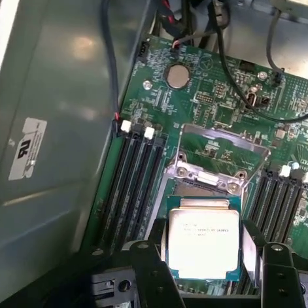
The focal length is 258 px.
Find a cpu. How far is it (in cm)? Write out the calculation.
Pixel: (203, 242)
Opposite edges: (202, 279), (204, 198)
Apparent span = √((204 - 202)² + (279 - 198)²) = 81 px
True span ≈ 4.4 cm
Depth = focal length × true span / apparent span = 258 × 4.4 / 81 = 14.0 cm
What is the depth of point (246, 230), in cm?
13.1
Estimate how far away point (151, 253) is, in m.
0.099
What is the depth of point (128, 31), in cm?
20.1
